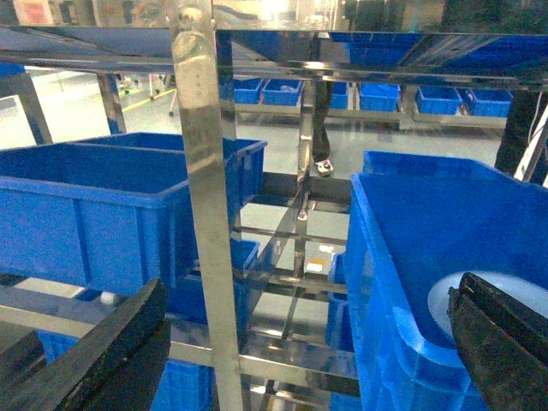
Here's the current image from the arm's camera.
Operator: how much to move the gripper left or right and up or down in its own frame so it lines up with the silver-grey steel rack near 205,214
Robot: 0.082 m to the left / 0.105 m down
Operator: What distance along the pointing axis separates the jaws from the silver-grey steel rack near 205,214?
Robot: ~0.220 m
